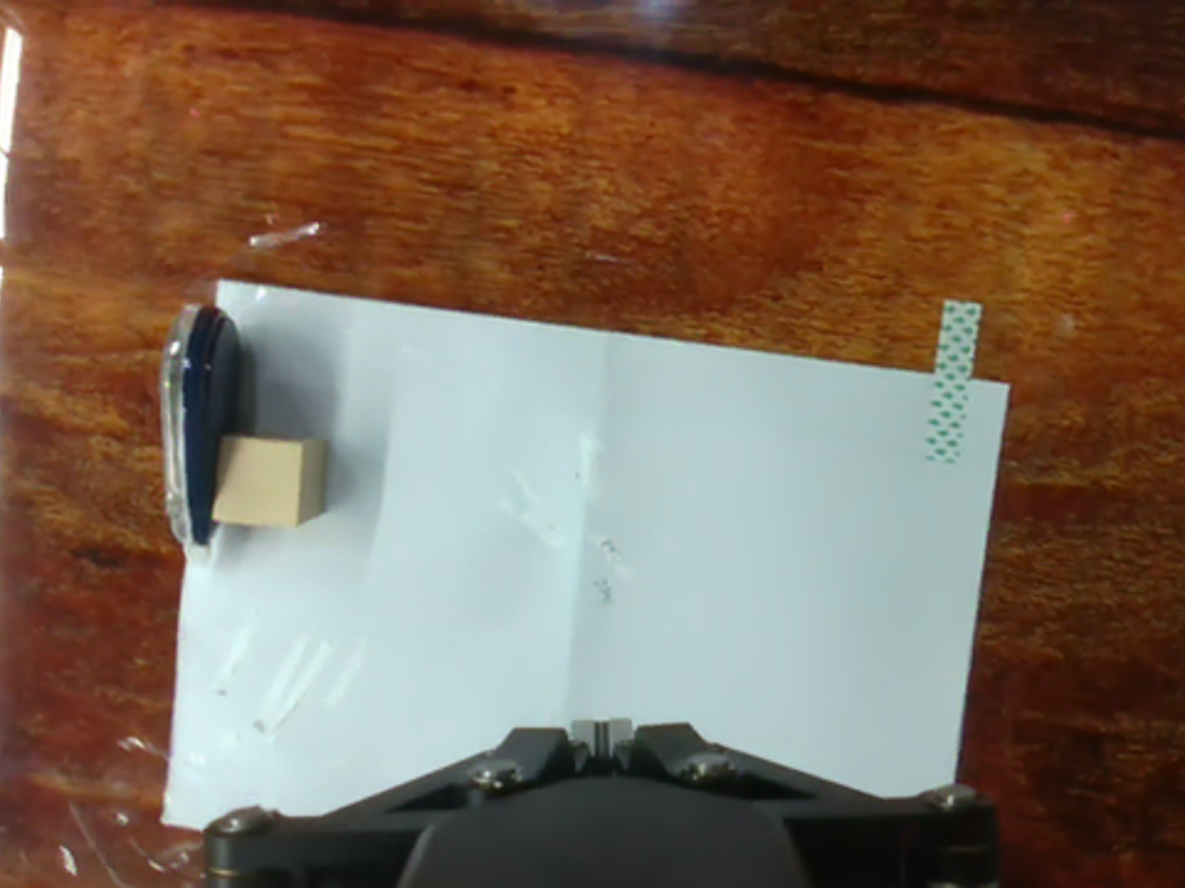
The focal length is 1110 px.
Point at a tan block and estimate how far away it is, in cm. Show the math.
Position in the image: (272, 469)
Opposite edges: (219, 479), (325, 484)
Apparent span = sqrt((325 - 219)^2 + (484 - 479)^2) = 106 px
Physical span: about 3.7 cm
Distance from the camera = focal length * physical span / apparent span = 1110 * 3.7 / 106 = 38.7 cm
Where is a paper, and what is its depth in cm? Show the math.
Position in the image: (645, 531)
Opposite edges: (213, 554), (967, 646)
Apparent span = sqrt((967 - 213)^2 + (646 - 554)^2) = 760 px
Physical span: about 28.9 cm
Distance from the camera = focal length * physical span / apparent span = 1110 * 28.9 / 760 = 42.2 cm
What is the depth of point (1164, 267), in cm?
41.0
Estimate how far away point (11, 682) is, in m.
0.434
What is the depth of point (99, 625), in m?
0.432
